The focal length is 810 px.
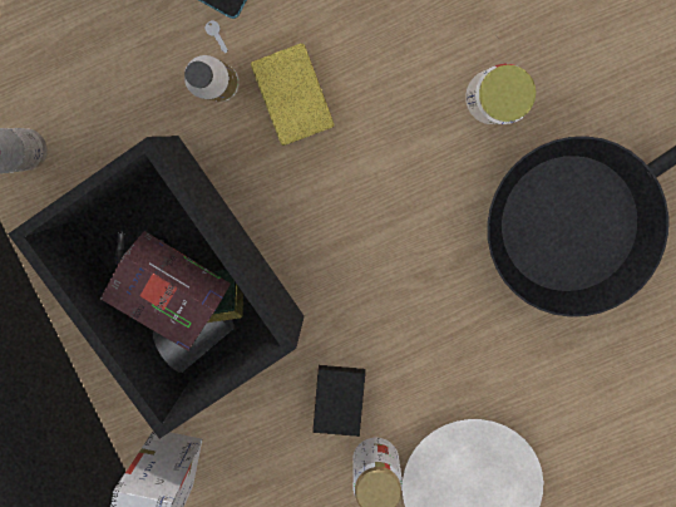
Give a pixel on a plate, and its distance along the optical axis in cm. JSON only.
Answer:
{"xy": [473, 486], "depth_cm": 115.4}

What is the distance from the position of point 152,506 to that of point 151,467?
0.082m

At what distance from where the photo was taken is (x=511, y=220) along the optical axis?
1096 mm

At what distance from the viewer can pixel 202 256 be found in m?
1.111

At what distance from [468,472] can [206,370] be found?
39.9cm

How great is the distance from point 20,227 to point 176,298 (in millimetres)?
195

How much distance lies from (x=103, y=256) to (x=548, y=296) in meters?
0.612

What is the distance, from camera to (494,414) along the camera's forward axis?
114.2 cm

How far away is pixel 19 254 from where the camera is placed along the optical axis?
3.665 feet

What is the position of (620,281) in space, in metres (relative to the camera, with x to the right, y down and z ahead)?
(0.384, 0.038, 1.090)

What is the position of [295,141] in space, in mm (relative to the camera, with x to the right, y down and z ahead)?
(-56, -148, 1058)

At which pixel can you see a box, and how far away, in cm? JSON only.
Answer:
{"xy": [339, 400], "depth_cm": 111.8}

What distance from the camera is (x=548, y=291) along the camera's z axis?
3.621 feet

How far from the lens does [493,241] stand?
42.10 inches

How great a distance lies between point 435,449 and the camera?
1140mm

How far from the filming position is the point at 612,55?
3.493ft

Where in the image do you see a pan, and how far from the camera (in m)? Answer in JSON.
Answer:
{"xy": [588, 218], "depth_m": 1.094}
